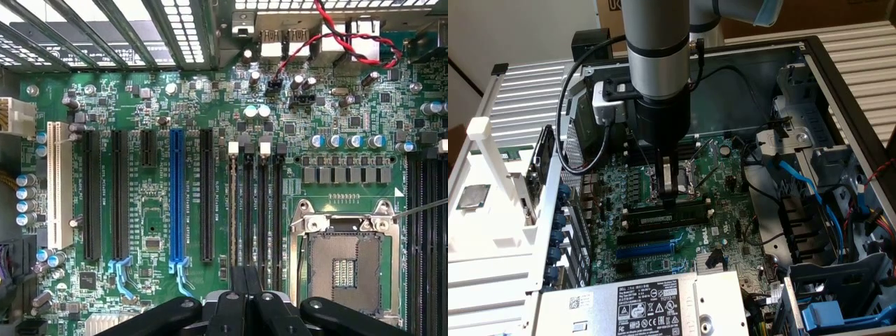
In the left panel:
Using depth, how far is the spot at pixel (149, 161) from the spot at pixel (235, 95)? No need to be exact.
approximately 0.08 m
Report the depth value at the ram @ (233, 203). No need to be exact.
approximately 0.19 m
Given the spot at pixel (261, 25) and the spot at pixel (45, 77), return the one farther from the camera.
the spot at pixel (45, 77)
